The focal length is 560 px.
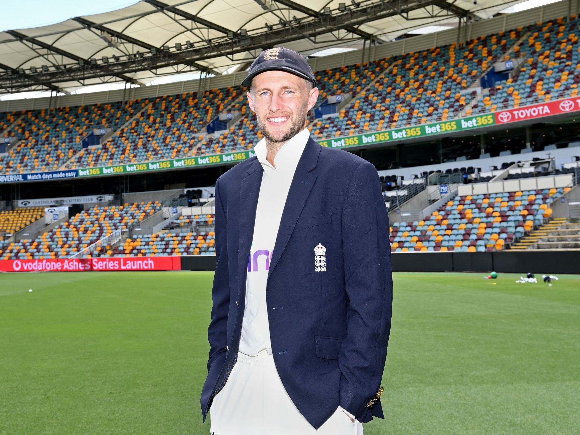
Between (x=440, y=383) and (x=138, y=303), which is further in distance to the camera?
(x=138, y=303)

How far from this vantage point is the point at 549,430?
4.41 metres

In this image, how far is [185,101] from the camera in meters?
44.5

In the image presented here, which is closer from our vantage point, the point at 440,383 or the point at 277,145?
the point at 277,145

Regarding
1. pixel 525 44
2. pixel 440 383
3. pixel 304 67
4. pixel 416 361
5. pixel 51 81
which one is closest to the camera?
pixel 304 67

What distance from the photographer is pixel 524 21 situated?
34.2 metres

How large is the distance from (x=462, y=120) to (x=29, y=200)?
3378cm

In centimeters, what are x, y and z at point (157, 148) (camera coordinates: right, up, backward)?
(-963, 497, -4038)

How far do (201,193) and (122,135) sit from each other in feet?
30.1

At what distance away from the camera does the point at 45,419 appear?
487cm

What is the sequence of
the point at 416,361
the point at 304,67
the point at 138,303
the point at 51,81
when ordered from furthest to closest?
the point at 51,81
the point at 138,303
the point at 416,361
the point at 304,67

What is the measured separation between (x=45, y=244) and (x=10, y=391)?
33927 millimetres

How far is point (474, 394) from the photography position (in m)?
5.38

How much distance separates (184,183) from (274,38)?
12872 millimetres

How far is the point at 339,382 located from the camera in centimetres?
195

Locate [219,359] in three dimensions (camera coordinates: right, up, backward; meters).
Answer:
(-0.28, -0.57, -2.25)

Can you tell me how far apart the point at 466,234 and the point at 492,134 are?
930 centimetres

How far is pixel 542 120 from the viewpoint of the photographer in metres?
28.2

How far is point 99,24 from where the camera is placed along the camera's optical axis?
33719 millimetres

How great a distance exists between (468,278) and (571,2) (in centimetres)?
2169

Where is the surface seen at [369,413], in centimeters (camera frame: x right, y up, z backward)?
(29, -72, -206)

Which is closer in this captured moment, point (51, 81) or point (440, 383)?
point (440, 383)

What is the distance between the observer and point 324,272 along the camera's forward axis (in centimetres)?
204
